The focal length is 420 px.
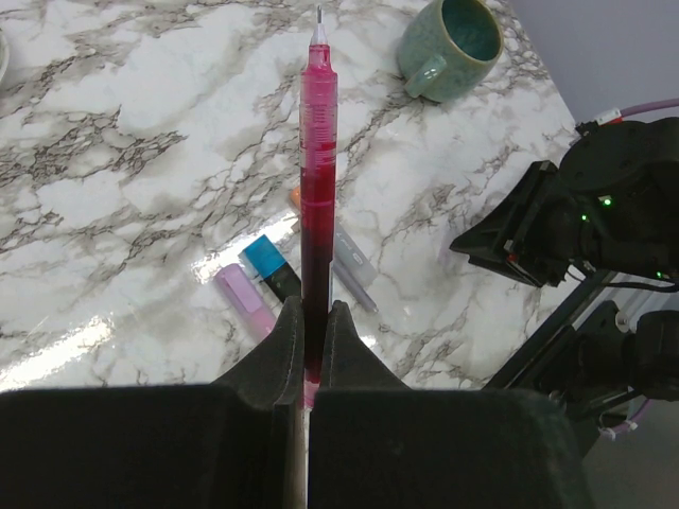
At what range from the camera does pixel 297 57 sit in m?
0.445

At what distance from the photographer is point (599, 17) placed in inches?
23.68

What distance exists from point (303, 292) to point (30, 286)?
0.917 feet

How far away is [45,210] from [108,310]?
0.296 ft

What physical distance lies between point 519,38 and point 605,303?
41.4cm

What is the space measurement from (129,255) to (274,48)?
0.261 metres

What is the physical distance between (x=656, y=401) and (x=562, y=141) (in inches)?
15.58

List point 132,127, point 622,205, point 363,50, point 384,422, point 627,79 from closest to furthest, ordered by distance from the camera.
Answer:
point 384,422 → point 622,205 → point 132,127 → point 363,50 → point 627,79

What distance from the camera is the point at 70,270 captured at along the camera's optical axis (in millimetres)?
314

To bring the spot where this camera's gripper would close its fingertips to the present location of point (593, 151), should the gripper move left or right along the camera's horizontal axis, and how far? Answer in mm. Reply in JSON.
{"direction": "right", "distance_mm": 172}

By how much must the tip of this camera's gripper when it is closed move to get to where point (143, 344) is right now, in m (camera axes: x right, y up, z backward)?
(-0.151, -0.048, -0.177)

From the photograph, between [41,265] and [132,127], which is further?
[132,127]

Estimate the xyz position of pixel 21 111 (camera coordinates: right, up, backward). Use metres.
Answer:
(-0.252, 0.116, -0.323)

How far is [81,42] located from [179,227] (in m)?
0.179

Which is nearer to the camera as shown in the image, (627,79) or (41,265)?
(41,265)

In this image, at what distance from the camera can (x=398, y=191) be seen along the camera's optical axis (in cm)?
46.6

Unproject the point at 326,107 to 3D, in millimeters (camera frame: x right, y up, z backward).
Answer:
(-4, 37, -102)

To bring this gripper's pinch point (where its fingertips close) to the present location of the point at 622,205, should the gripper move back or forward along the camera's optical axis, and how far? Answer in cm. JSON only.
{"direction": "forward", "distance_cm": 11.1}

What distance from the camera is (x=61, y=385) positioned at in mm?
297

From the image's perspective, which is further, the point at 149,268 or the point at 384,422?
the point at 149,268

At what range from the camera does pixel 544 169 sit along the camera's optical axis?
374 mm

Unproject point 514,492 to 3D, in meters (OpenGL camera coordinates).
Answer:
(0.012, -0.017, -0.029)

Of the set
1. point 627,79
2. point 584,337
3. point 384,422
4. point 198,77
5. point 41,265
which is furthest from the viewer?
point 627,79

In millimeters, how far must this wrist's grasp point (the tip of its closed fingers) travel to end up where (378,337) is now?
277

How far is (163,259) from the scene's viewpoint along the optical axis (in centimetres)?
34.5

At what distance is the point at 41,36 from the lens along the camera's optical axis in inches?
13.41

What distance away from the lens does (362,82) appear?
47.7 centimetres
